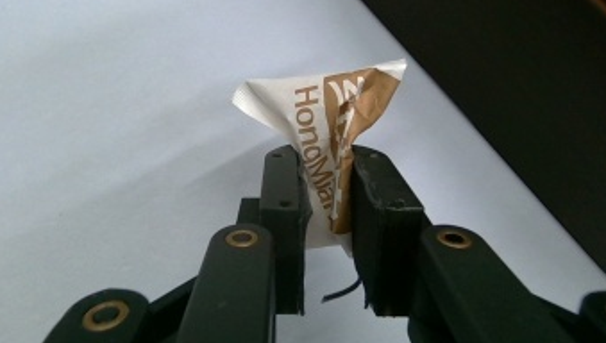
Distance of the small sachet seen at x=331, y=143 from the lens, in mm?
92

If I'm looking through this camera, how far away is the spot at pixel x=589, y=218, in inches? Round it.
5

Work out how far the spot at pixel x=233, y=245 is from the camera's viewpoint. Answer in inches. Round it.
3

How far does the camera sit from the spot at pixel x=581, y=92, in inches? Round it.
4

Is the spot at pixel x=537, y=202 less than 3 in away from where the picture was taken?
No.

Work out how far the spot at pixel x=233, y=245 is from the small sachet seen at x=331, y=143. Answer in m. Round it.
0.04

